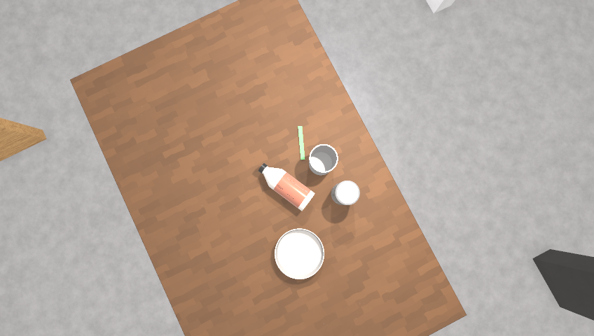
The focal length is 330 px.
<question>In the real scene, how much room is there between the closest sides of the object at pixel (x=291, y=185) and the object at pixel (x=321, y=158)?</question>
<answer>Roughly 2 in.</answer>
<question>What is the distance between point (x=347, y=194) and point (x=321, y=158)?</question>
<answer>Roughly 7 in.</answer>
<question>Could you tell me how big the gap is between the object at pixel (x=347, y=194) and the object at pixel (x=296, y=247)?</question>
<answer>Roughly 4 in.</answer>
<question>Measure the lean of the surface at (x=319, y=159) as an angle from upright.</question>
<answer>Roughly 90 degrees.</answer>
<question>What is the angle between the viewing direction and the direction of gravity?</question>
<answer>Roughly 6 degrees.</answer>
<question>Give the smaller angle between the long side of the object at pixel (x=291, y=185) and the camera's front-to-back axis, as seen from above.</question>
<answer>Roughly 53 degrees.</answer>
